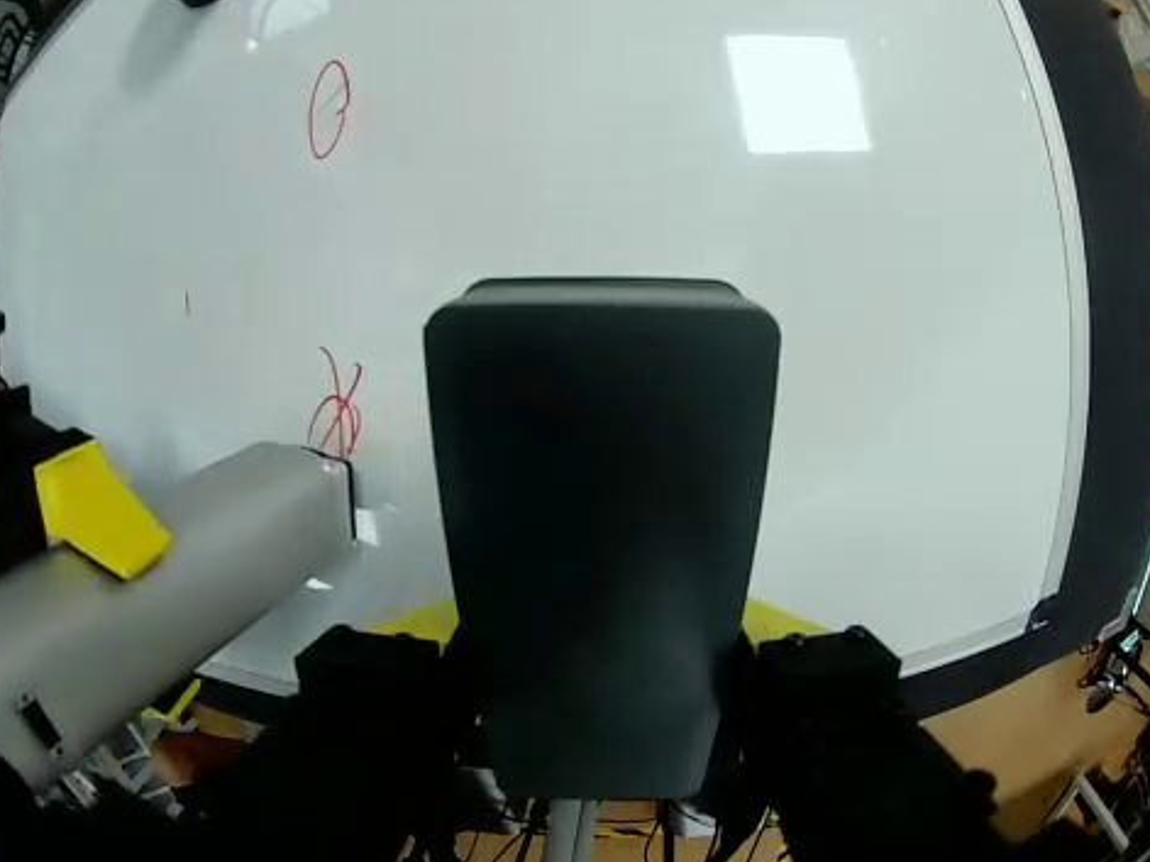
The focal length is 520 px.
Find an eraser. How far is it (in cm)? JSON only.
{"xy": [604, 514], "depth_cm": 7.6}
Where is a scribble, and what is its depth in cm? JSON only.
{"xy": [338, 413], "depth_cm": 20.6}
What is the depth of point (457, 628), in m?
0.090
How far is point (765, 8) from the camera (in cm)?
15.5
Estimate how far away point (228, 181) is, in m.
0.189
